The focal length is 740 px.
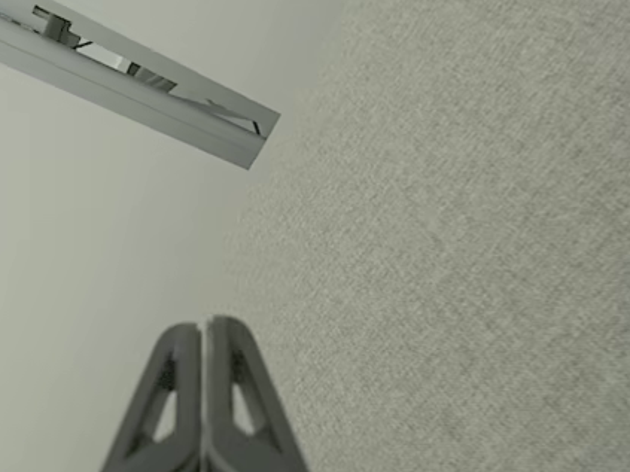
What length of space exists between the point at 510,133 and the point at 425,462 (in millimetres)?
99

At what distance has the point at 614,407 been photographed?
0.172 m

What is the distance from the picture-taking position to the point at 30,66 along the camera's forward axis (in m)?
0.511

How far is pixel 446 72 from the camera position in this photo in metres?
0.273

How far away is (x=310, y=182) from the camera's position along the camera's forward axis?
1.105 ft

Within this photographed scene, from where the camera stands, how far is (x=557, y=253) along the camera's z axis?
19.9 cm

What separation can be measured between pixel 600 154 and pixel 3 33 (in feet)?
1.437

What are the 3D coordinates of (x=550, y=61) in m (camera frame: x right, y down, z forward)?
(0.068, -0.051, 0.229)

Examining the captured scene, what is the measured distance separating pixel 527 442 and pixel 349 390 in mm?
73

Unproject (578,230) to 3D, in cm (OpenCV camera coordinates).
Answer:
(6.5, -0.1, 19.7)

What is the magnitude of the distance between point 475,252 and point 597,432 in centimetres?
6.5

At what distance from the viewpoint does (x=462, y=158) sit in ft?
0.806

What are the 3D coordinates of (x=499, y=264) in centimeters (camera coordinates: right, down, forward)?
(5.0, 0.8, 21.4)

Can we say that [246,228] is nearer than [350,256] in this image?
No

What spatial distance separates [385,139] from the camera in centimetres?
29.2

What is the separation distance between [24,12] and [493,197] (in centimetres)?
40.7

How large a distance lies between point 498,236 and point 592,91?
0.046m

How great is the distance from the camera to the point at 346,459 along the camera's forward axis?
236 mm

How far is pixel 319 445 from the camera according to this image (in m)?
0.250
